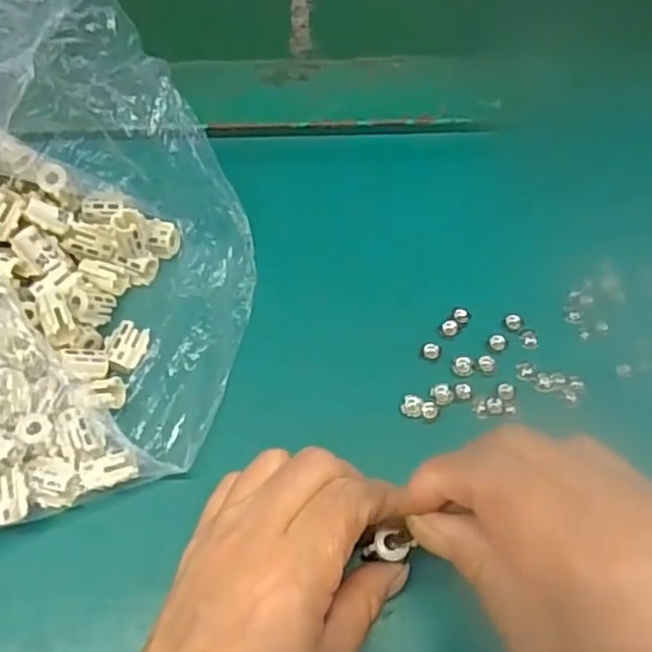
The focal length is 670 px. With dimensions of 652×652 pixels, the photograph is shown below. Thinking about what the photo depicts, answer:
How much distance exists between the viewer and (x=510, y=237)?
36.7cm

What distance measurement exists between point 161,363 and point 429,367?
127mm

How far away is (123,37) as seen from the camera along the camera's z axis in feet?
0.977

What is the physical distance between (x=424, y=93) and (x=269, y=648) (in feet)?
1.025

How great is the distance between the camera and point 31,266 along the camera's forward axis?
314 mm

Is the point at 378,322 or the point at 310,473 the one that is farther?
the point at 378,322

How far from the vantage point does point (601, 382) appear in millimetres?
314

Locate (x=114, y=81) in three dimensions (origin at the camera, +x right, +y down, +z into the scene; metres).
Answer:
(-0.094, -0.109, 0.299)

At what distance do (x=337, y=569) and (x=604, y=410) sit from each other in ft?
0.518

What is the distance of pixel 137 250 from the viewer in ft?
1.076

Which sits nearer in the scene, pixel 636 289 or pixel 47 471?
pixel 47 471

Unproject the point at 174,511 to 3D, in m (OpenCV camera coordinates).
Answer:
(-0.064, 0.079, 0.285)

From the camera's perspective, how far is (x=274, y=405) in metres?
0.306

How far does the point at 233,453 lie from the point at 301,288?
0.293 feet

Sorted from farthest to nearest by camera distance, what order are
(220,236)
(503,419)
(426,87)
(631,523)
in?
1. (426,87)
2. (220,236)
3. (503,419)
4. (631,523)

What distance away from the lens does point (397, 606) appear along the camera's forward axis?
266 mm

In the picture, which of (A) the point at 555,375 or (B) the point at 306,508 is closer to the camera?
(B) the point at 306,508

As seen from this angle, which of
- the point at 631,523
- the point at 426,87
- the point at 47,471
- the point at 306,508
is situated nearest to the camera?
the point at 631,523

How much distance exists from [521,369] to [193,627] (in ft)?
0.610

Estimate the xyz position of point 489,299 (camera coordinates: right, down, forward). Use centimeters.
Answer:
(8.2, -1.3, 33.5)

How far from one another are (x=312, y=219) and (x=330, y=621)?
8.43 inches

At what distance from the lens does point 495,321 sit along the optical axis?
327 millimetres

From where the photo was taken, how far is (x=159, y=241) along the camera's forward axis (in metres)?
0.336
